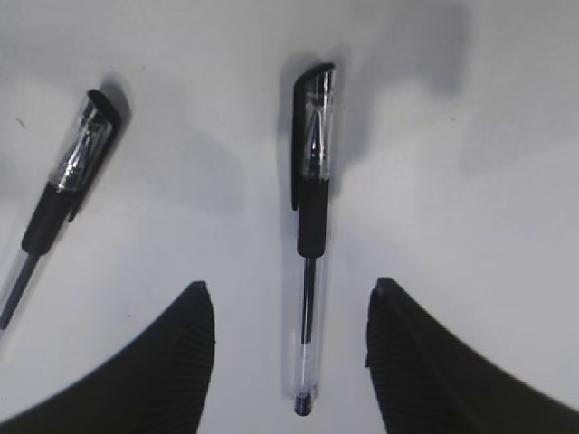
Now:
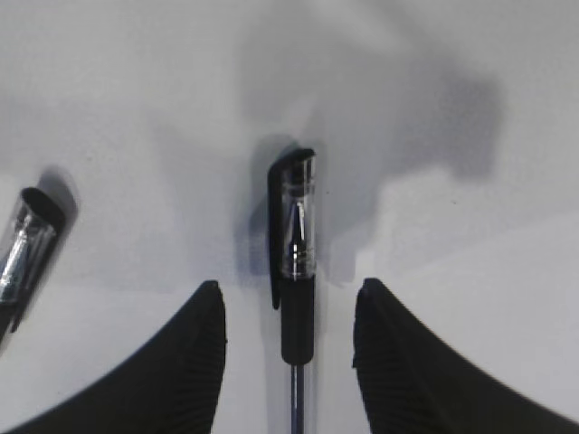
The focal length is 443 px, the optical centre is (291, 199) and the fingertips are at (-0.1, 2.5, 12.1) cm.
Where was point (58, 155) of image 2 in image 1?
[117, 62]
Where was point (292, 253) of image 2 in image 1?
[311, 157]
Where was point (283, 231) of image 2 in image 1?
[305, 137]
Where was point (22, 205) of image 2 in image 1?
[87, 102]
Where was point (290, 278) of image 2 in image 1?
[309, 180]
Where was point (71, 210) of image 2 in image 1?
[126, 115]
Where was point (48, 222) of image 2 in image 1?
[108, 120]
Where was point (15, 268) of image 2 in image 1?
[79, 158]
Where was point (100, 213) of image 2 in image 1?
[151, 118]
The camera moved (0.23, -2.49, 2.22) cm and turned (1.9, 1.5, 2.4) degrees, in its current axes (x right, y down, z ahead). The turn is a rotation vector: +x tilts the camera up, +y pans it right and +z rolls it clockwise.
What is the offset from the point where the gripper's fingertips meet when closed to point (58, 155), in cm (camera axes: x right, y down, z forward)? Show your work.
Same point in image 1: (117, 62)
Lens distortion: small
Without the rotation = (117, 62) rotated by (-1.9, -1.5, -2.4) degrees = (100, 84)
Shift in y = 84 − 155 = -71 px
Pixels from centre = 84 − 199 = -115 px
Depth = (focal length × move down − pixels from centre × move ahead) / shift = (443 × (-2.49) − (-115) × 2.22) / (-71) = (-1103.07 − (-255.3)) / (-71) = -847.77 / (-71) = 11.9 cm
Right of the camera = (x − centre x) × depth / focal length = (58 − 291) × 11.9 / 443 = -6.3 cm
Down from the camera = (y − centre y) × depth / focal length = (155 − 199) × 11.9 / 443 = -1.2 cm
From the fingertips = (right, down, depth) − fingertips = (-6.3, -1.2, 11.9) − (-0.1, 2.5, 12.1) = (-6.2, -3.7, -0.2) cm
Between the fingers? no
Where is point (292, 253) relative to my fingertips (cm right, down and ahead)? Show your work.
Same point in image 1: (311, 157)
Lens distortion: small
Without the rotation = (311, 157) rotated by (-1.9, -1.5, -2.4) degrees = (298, 171)
Shift in y = 171 − 253 = -82 px
Pixels from centre = 171 − 199 = -28 px
Depth = (focal length × move down − pixels from centre × move ahead) / shift = (443 × (-2.49) − (-28) × 2.22) / (-82) = (-1103.07 − (-62.16)) / (-82) = -1040.91 / (-82) = 12.7 cm
Right of the camera = (x − centre x) × depth / focal length = (292 − 291) × 12.7 / 443 = 0.0 cm
Down from the camera = (y − centre y) × depth / focal length = (253 − 199) × 12.7 / 443 = 1.5 cm
From the fingertips = (right, down, depth) − fingertips = (0.0, 1.5, 12.7) − (-0.1, 2.5, 12.1) = (0.1, -1.0, 0.6) cm
Between the fingers? maybe
